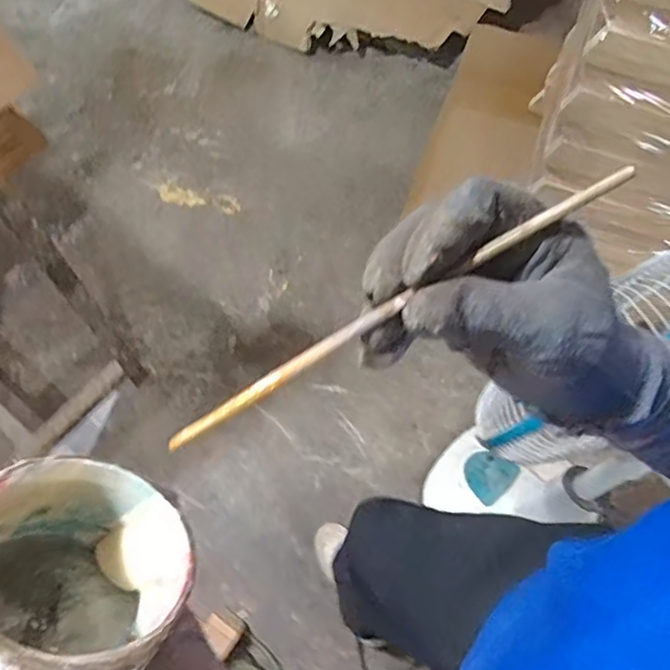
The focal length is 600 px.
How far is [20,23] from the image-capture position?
181.0 centimetres

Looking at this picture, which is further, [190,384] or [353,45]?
[353,45]

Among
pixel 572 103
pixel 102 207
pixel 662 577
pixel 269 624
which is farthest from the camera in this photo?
pixel 102 207

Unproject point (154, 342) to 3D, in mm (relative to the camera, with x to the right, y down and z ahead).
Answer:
(-436, 17, 1446)

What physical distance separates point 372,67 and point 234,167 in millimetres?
563

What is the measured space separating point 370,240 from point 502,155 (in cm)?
48.2

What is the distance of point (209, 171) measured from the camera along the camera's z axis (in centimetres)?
165.5

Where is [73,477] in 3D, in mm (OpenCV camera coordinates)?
(-104, 56, 236)

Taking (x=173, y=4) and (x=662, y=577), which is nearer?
(x=662, y=577)

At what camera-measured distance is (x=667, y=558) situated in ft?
0.898

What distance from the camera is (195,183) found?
1646 millimetres

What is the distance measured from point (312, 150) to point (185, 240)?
1.466 ft

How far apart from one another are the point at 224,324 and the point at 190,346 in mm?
102

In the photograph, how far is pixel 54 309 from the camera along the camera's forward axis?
1.432m

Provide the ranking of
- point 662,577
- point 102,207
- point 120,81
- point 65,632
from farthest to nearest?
point 120,81, point 102,207, point 662,577, point 65,632

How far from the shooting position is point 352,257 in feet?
5.181

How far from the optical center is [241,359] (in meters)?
1.442

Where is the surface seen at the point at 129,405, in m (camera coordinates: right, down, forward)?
(-0.486, 0.166, 1.409)

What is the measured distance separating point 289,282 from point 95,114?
0.859 metres

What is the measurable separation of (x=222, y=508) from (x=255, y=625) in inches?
9.45

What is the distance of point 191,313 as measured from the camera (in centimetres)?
146.0

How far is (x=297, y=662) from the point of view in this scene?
115.7cm

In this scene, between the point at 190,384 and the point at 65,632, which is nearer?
the point at 65,632
